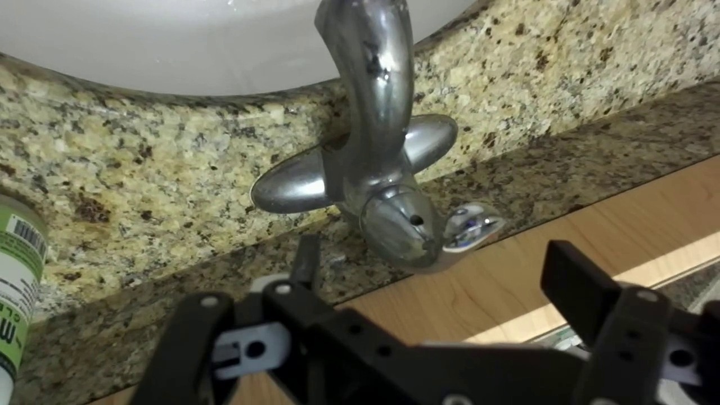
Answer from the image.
1. I'd like the distance from the camera to pixel [229, 106].
Options: 25.6 centimetres | 15.9 centimetres | 9.8 centimetres
25.6 centimetres
2. Is pixel [62, 239] out past 20 centimetres from the camera?
Options: Yes | No
Yes
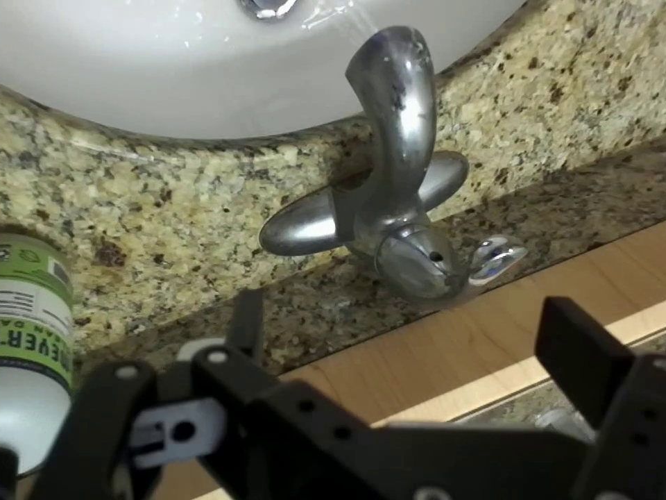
3. I'd like the distance from the camera to the tap at [402, 132].
Options: 54.6 centimetres | 25.1 centimetres
25.1 centimetres
4. Is the green-labelled soap bottle at [1, 319] out past 10 centimetres from the camera?
Options: Yes | No
Yes
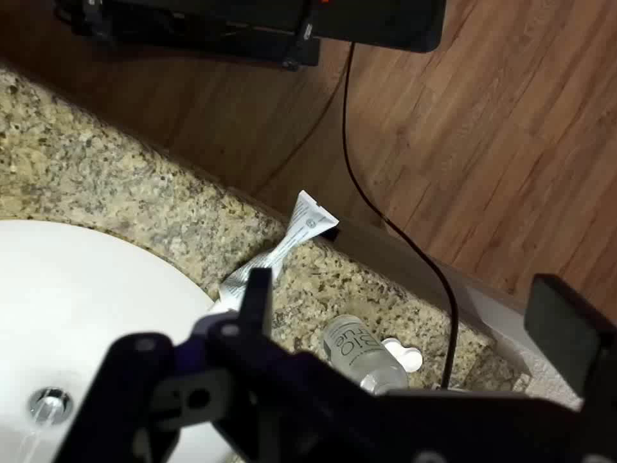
5. I'd like the distance from the camera to the sink at [3, 289].
Options: 25.3 centimetres | 86.1 centimetres | 57.2 centimetres | 38.0 centimetres
57.2 centimetres
6. Is pixel [245, 118] out past 80 centimetres from the camera?
Options: Yes | No
Yes
